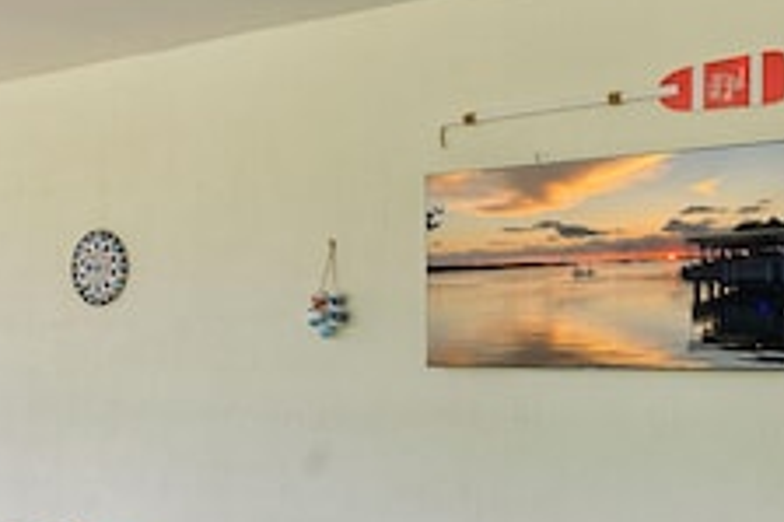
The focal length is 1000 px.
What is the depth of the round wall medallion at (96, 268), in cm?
490.2
